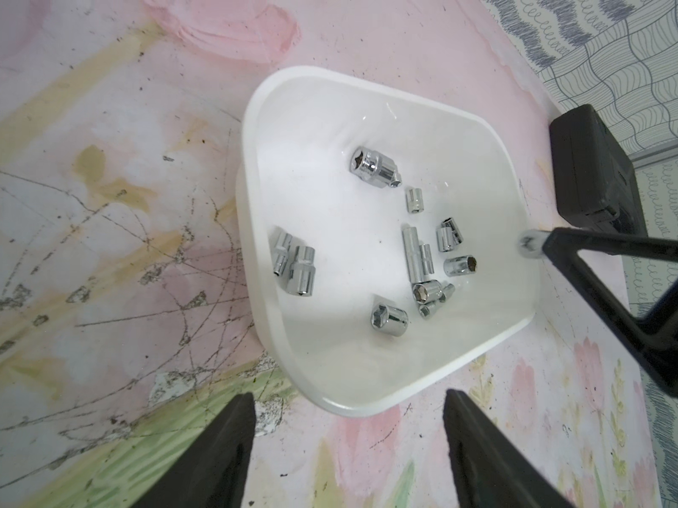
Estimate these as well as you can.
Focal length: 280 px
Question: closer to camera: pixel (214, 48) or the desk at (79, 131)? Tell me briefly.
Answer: The desk at (79, 131) is nearer.

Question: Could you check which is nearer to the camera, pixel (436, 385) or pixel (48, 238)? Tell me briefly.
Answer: Pixel (48, 238).

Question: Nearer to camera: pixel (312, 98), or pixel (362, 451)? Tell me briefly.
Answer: Going with pixel (312, 98).

